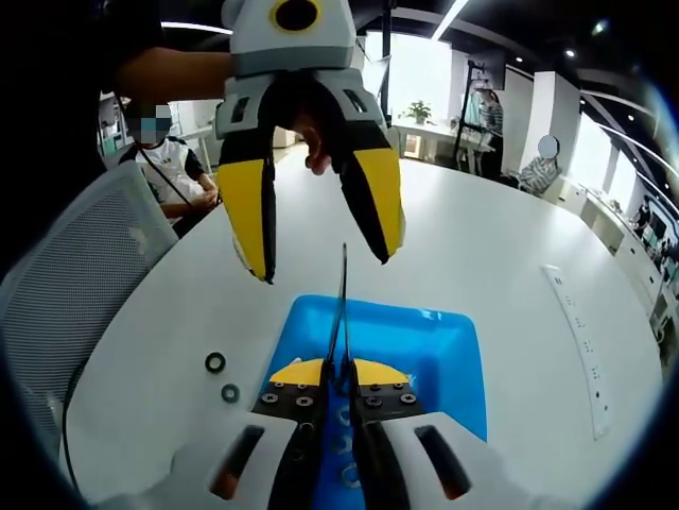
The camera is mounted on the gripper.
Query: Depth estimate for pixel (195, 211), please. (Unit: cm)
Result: 70.8
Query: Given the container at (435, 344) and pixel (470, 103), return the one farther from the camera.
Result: pixel (470, 103)
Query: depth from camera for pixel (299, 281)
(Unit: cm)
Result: 22.7
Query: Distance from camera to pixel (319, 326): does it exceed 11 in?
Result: no
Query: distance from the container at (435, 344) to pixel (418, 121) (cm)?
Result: 311.5
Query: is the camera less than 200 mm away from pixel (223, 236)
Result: no
